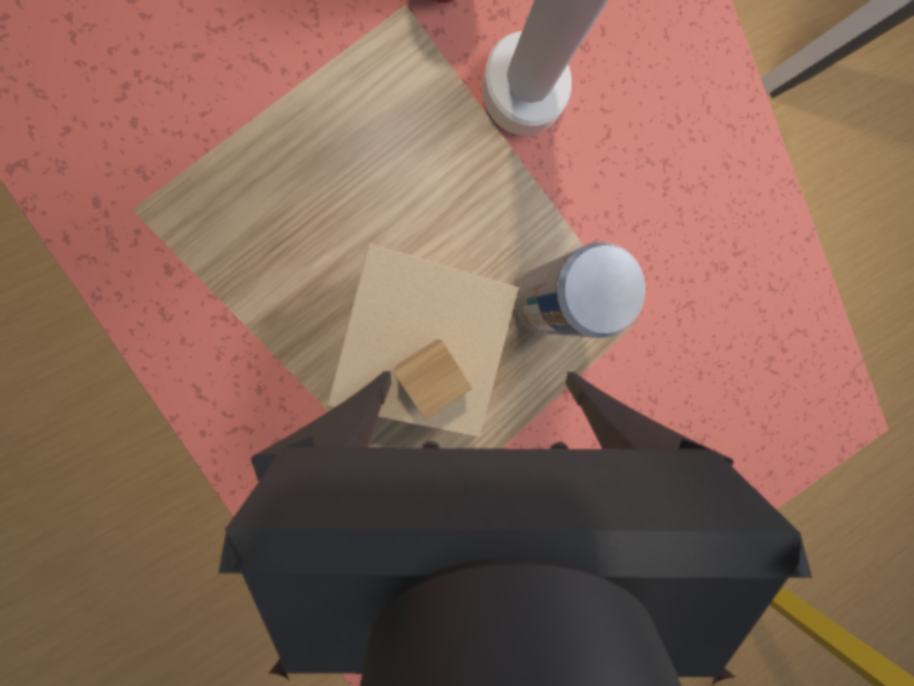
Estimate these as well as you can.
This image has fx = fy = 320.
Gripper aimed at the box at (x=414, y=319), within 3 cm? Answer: no
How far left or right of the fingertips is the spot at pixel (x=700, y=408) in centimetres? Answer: right 28.7 cm
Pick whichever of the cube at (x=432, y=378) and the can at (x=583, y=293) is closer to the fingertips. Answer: the cube
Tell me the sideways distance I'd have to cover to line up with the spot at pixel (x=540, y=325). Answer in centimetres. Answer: right 6.8 cm
